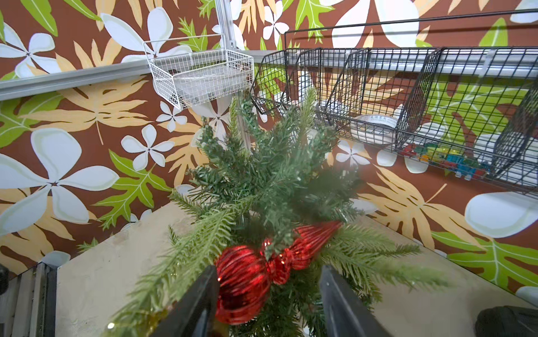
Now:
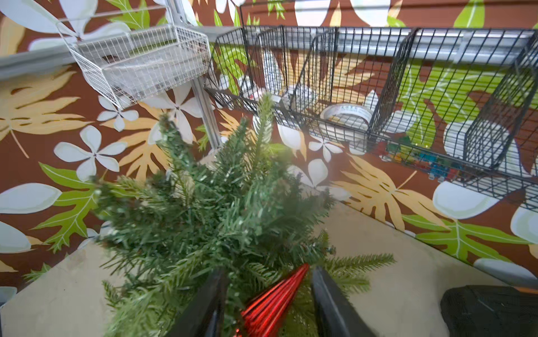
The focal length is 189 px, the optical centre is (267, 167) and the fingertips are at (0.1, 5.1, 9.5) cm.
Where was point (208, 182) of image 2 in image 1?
[266, 143]
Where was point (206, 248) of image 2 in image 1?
[260, 194]
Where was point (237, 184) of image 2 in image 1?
[286, 150]
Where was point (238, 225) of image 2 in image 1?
[291, 169]
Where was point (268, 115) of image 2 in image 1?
[309, 112]
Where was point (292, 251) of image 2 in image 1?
[326, 213]
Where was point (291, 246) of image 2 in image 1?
[324, 210]
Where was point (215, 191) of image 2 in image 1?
[271, 150]
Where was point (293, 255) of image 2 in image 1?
[326, 216]
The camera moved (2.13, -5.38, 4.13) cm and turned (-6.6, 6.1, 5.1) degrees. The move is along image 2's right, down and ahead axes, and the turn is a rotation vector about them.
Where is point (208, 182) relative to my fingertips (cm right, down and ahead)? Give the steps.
Match in image 1: (266, 143)
Lens distortion: small
Corrected for the turn = (266, 143) rotated by (6.6, -6.1, -5.1) degrees = (242, 121)
Disparity in y = 121 - 182 = -61 px
Pixels from centre = 121 - 167 = -46 px
Depth = (focal length * move down - pixels from centre * move ahead) / disparity = (189 * (-5.38) - (-46) * 4.13) / (-61) = (-1016.82 - (-189.98)) / (-61) = -826.84 / (-61) = 13.6 cm
Right of the camera ~ -4.3 cm
Down from the camera ~ 0.9 cm
From the fingertips = (right, down, depth) - fingertips = (-4.3, 0.9, 13.6) - (0.1, 5.1, 9.5) = (-4.4, -4.2, 4.1) cm
If I closed now, would that point be between the fingertips? no
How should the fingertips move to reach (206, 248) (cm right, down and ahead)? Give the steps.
Match in image 1: (260, 194)
Lens distortion: small
Corrected for the turn = (260, 194) rotated by (6.6, -6.1, -5.1) degrees = (241, 174)
Disparity in y = 174 - 248 = -74 px
Pixels from centre = 174 - 167 = 7 px
Depth = (focal length * move down - pixels from centre * move ahead) / disparity = (189 * (-5.38) - 7 * 4.13) / (-74) = (-1016.82 - 28.91) / (-74) = -1045.73 / (-74) = 14.1 cm
Right of the camera ~ -4.6 cm
Down from the camera ~ 5.6 cm
From the fingertips = (right, down, depth) - fingertips = (-4.6, 5.6, 14.1) - (0.1, 5.1, 9.5) = (-4.7, 0.5, 4.6) cm
If I closed now, would that point be between the fingertips? no
